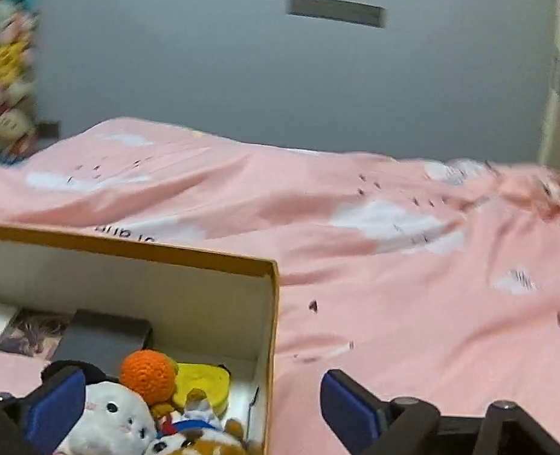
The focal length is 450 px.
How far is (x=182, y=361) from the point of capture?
1.255ft

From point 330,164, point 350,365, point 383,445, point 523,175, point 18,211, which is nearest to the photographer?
point 383,445

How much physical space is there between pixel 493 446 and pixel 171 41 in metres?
2.055

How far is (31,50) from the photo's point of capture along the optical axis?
1761 mm

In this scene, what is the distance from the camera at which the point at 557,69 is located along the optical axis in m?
1.608

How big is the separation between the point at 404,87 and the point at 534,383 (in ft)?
6.058

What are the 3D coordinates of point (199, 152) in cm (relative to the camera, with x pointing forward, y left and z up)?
(79.7, 14.3, 13.6)

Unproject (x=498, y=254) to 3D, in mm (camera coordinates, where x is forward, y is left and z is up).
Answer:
(687, -364, -36)

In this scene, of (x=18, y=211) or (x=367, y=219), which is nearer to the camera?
(x=18, y=211)

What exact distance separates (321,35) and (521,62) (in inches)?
37.71

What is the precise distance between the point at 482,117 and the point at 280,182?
5.342 ft

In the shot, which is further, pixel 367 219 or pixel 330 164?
pixel 330 164

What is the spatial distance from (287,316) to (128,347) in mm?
173

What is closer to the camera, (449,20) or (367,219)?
(367,219)

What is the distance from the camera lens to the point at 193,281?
357 millimetres

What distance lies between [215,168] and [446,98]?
1.591 meters

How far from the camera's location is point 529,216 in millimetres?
889

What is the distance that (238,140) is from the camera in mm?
2022

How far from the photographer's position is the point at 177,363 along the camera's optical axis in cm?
35.1

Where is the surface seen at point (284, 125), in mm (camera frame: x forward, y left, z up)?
(1992, -26, 453)

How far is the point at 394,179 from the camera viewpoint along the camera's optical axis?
0.870 m

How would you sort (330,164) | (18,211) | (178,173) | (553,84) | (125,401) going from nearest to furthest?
(125,401), (18,211), (178,173), (330,164), (553,84)

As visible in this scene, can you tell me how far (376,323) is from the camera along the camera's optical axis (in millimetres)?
461
